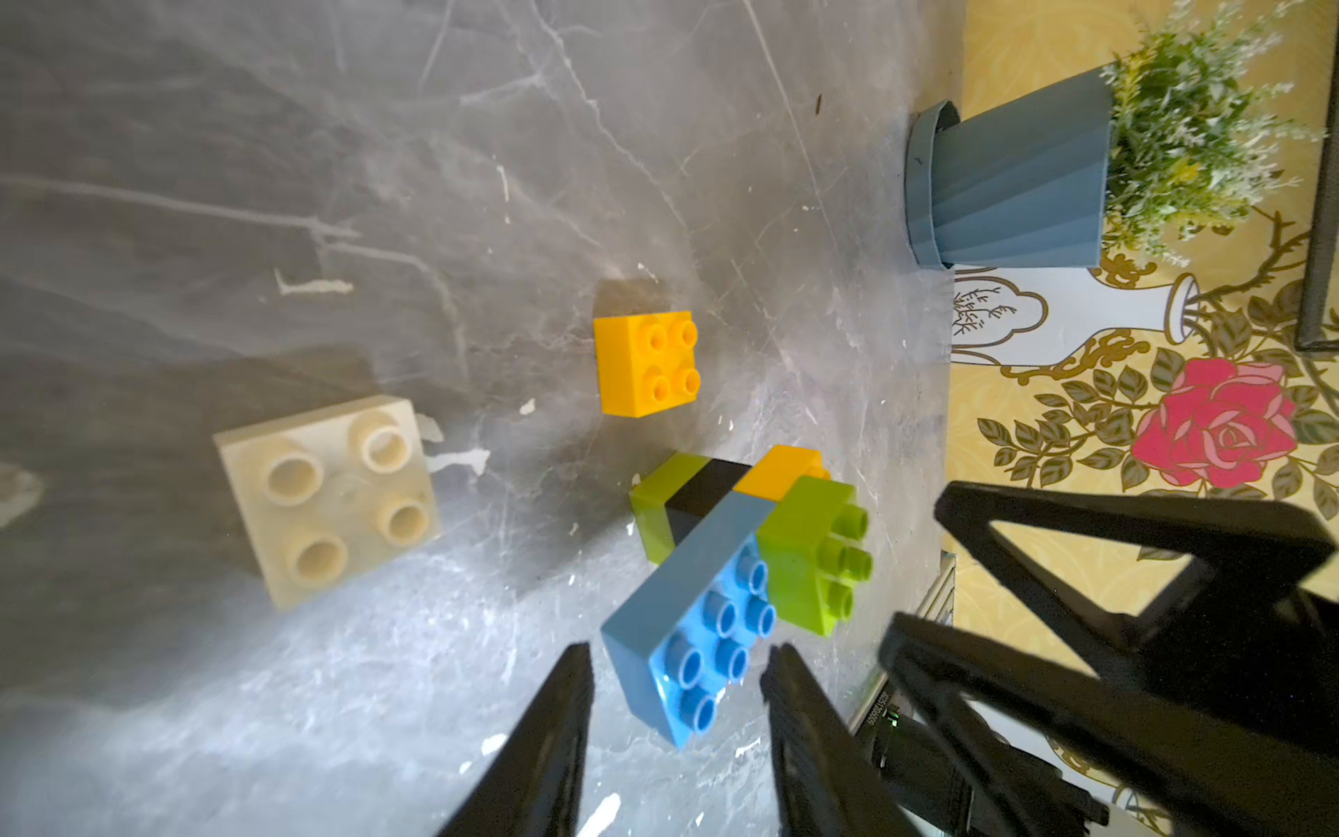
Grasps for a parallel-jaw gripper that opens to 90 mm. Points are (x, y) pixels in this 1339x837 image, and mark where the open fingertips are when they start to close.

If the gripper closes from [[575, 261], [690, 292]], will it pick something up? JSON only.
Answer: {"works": false, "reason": "slips"}

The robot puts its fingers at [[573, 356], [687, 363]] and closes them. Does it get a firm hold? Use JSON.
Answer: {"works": true}

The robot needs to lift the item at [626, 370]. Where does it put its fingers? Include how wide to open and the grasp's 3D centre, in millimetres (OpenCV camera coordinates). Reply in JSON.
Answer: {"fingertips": [[547, 378], [702, 344]], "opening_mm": 77, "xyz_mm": [-13, -17, 170]}

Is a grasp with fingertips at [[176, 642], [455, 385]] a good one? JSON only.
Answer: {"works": true}

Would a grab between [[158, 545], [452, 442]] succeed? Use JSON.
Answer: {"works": true}

